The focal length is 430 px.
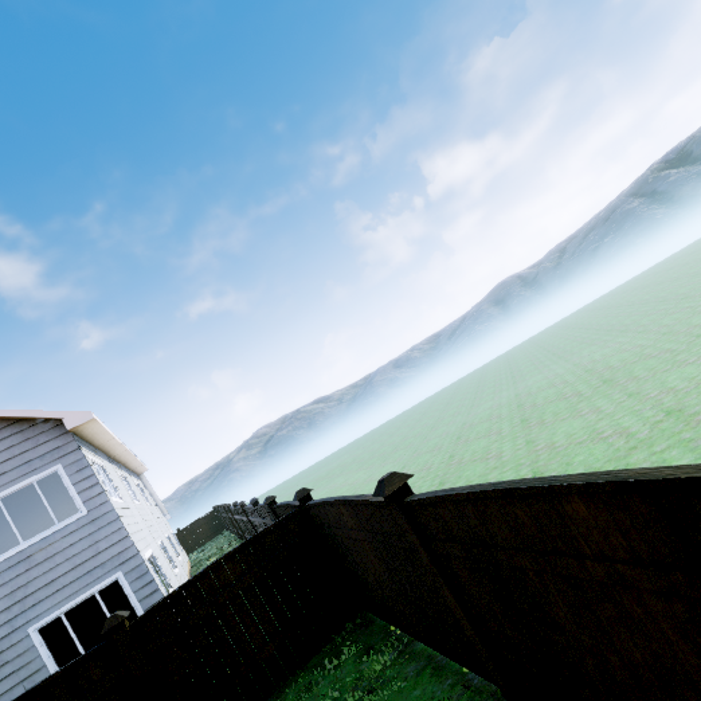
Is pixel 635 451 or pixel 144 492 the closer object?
pixel 635 451

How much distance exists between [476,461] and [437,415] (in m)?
17.0

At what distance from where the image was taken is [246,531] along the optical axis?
18.7 metres

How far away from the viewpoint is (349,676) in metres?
5.31

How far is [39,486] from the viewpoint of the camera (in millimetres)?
10309

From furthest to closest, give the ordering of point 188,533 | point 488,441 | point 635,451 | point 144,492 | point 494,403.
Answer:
point 188,533
point 144,492
point 494,403
point 488,441
point 635,451

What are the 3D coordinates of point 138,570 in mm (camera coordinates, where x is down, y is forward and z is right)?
(5408, 10299, -5161)

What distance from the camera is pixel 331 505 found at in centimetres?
566

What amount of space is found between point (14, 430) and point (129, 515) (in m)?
3.81

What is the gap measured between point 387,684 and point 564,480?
4245mm

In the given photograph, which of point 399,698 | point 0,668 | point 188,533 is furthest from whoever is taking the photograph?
point 188,533

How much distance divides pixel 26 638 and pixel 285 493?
29.7 metres

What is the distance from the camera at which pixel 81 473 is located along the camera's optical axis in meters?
10.6

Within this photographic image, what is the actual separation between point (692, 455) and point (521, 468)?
3.66 m

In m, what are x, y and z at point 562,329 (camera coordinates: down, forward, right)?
(-1.52, 34.34, 17.07)

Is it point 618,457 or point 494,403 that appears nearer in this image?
point 618,457

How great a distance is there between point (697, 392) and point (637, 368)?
14.8 feet

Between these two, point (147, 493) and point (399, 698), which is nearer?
point (399, 698)

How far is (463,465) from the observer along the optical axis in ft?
38.7

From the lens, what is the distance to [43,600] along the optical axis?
954cm

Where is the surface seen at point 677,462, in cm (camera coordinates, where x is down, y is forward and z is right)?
(156, 566, 448)

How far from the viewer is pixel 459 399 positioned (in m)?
29.6

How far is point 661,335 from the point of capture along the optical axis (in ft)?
45.6
